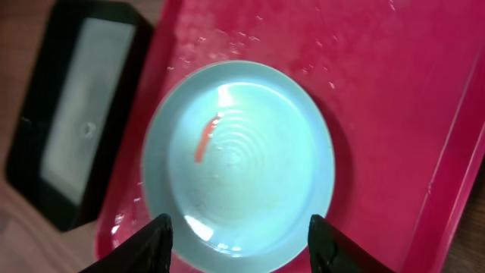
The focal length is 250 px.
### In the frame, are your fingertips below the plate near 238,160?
yes

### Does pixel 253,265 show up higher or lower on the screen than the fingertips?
lower

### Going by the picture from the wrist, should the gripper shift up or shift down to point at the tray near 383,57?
up

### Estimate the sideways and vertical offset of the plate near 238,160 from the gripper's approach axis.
left 0.3cm, down 4.4cm

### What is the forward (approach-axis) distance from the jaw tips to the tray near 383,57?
12.2cm

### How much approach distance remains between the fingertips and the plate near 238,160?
12.5cm

